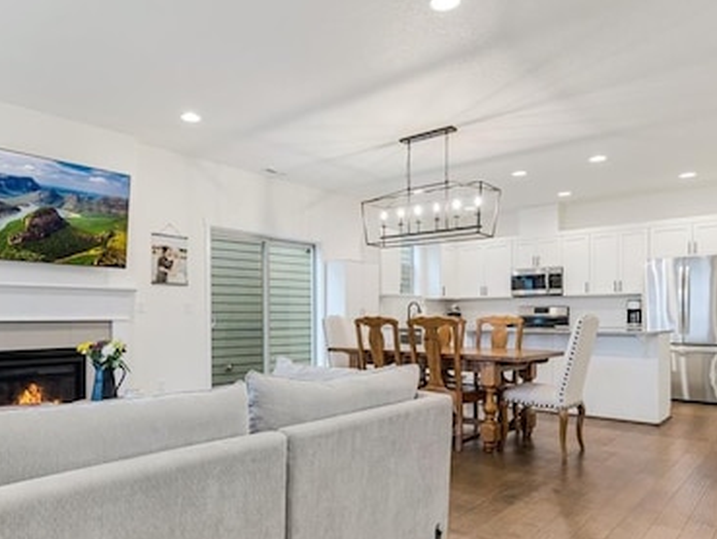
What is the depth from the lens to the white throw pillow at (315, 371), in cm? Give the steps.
Opposite edges: (276, 358), (357, 373)
Actual size parallel to the image plane ≈ 37.0 cm
Size in the image = sqrt((357 - 276)^2 + (373 - 358)^2) = 82 px
Focal length ≈ 530 px
Distance = focal length * actual size / size in the image = 530 * 37.0 / 82 = 239.1 cm
